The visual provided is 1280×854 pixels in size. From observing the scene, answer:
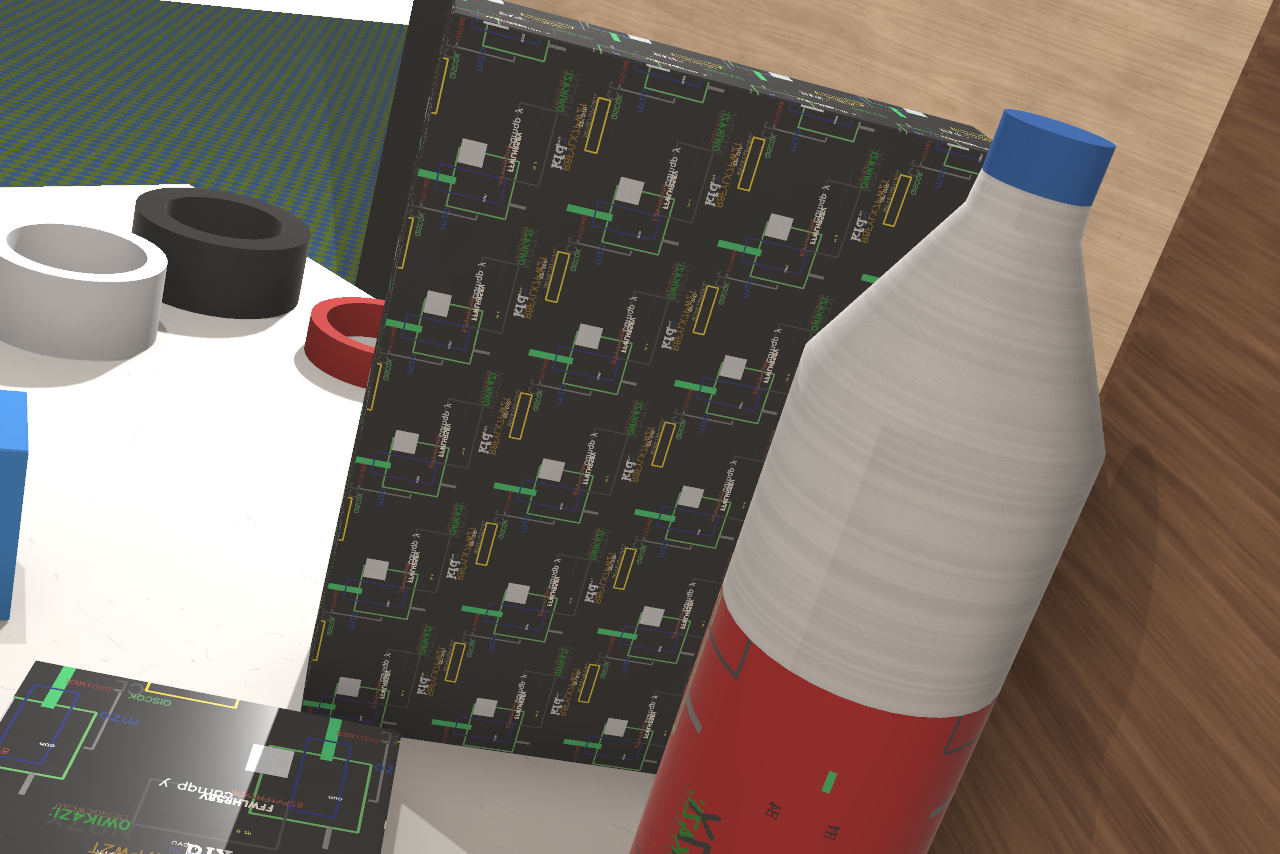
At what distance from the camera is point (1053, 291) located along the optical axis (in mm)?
359

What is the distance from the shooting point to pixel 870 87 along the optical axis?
1.084 m

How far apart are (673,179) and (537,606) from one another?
0.576 ft

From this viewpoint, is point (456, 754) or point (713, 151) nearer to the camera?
point (713, 151)

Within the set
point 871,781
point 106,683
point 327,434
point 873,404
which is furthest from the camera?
point 327,434

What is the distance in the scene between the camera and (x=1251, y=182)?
355mm

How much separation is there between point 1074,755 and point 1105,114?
27.52 inches

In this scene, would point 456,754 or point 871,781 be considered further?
point 456,754

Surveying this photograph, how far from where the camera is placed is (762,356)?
1.672 feet

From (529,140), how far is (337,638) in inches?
8.17

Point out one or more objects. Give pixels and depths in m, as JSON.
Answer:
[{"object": "box", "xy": [593, 372], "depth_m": 0.504}]

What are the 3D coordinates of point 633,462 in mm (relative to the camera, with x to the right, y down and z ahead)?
(-2, 13, 522)

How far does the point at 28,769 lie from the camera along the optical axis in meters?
0.457

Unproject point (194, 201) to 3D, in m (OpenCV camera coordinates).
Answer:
(-0.301, -0.152, 0.943)

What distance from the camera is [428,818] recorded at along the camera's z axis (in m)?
0.524

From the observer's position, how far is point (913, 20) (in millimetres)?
1054

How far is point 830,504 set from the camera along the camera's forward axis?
14.62 inches

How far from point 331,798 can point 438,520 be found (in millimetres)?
106
